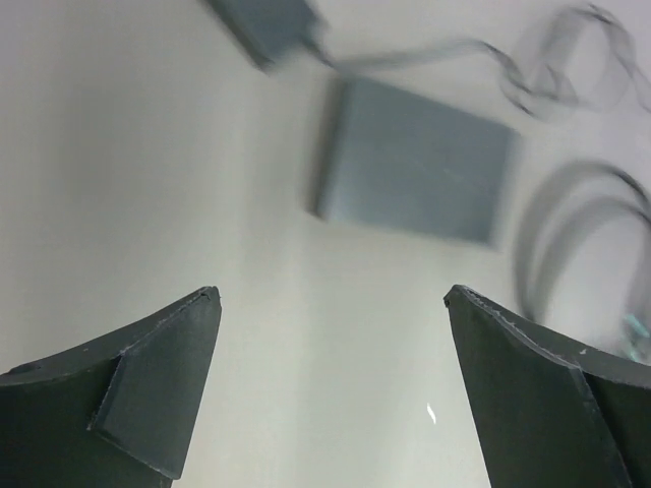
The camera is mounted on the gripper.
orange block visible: False
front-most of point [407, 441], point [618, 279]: point [407, 441]
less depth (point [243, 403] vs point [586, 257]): point [243, 403]
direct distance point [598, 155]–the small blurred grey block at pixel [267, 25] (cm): 36.3
